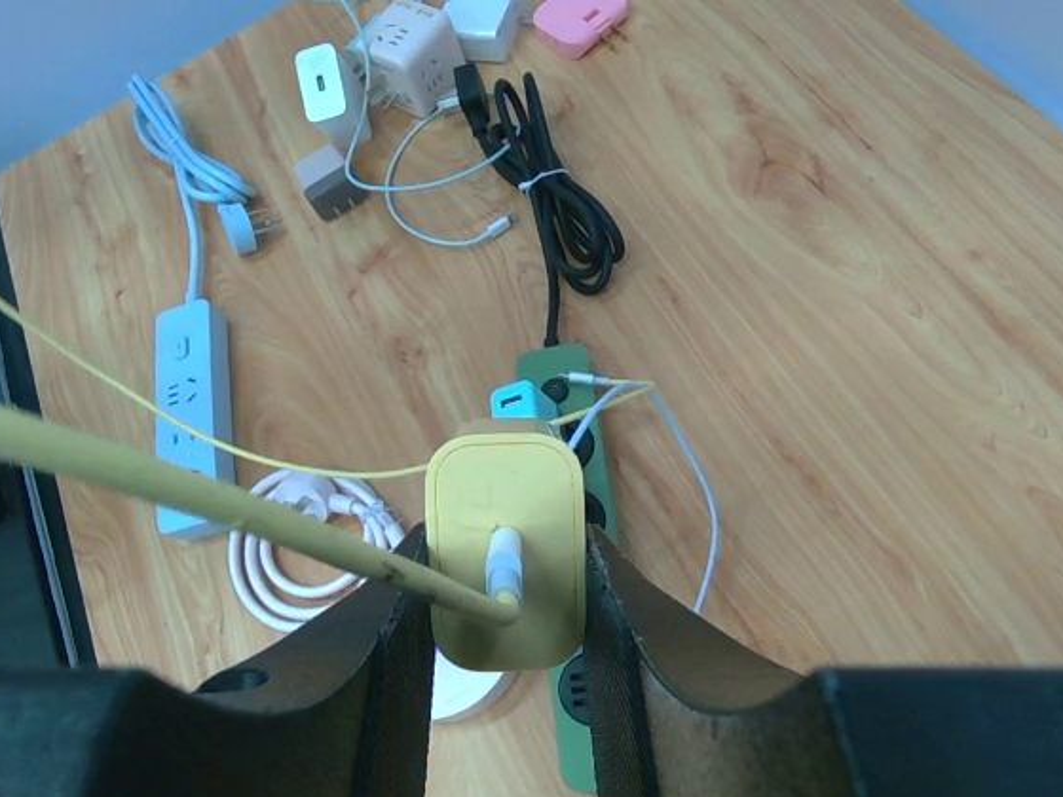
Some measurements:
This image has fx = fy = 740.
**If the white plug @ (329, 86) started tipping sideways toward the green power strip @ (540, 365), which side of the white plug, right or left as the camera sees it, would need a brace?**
right

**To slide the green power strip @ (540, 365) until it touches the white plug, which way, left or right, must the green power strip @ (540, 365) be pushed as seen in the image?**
left

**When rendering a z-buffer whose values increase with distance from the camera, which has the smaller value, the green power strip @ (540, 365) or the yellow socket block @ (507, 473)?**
the yellow socket block

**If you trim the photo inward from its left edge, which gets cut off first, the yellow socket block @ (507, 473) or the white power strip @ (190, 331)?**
the white power strip

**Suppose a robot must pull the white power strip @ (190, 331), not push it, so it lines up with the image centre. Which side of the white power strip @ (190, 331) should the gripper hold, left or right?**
right

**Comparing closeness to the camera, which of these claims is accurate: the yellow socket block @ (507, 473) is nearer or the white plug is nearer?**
the yellow socket block is nearer

